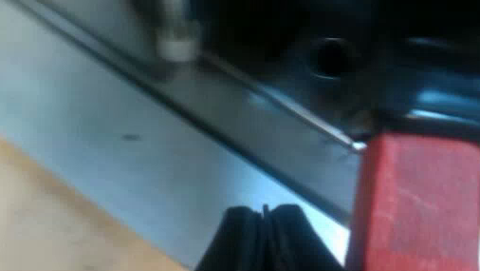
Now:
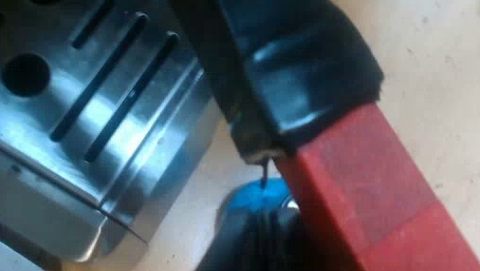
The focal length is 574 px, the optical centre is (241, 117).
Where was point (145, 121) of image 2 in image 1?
hidden
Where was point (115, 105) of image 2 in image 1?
hidden
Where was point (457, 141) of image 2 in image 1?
out of view
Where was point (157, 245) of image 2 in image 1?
hidden
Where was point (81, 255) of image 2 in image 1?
hidden
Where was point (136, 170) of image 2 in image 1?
hidden
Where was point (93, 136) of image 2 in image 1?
hidden
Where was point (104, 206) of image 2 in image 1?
hidden
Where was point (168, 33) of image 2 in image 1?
hidden
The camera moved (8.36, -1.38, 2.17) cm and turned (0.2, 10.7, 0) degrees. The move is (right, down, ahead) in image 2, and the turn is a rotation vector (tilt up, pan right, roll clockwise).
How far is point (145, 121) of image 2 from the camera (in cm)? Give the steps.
In image 1: hidden, so can't triangulate
Estimated depth ≈ 23.9 cm
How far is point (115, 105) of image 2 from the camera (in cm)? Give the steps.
In image 1: hidden, so can't triangulate
Estimated depth ≈ 23.8 cm
